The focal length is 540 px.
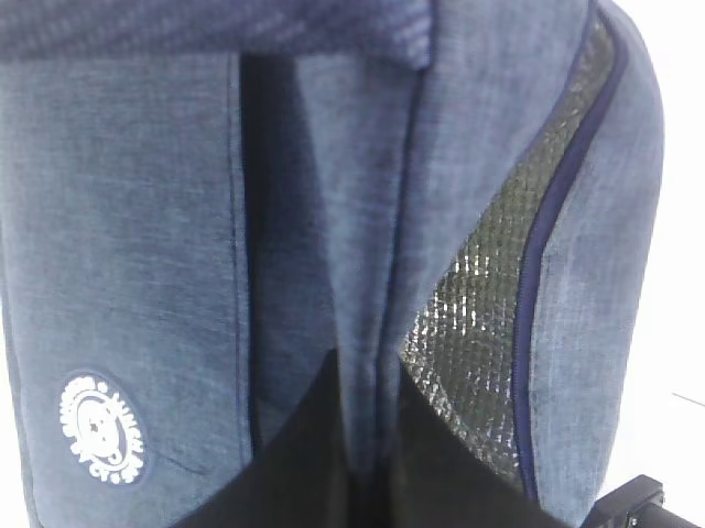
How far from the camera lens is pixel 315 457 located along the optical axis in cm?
7.7

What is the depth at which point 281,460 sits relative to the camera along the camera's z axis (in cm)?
7.6

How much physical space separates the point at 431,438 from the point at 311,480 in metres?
0.020

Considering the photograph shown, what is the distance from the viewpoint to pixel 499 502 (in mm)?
66

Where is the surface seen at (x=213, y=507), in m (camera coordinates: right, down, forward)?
(-0.017, 0.031, 0.065)

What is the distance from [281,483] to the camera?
0.070 m

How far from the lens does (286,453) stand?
7.8 centimetres

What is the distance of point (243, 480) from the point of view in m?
0.072

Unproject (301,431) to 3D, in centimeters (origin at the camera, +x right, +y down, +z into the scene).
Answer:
(-0.8, 2.9, 8.4)

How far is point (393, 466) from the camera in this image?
0.250 feet

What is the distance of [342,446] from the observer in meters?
0.081

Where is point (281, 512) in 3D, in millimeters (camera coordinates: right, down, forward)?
(-8, 31, 63)

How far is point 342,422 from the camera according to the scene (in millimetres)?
87
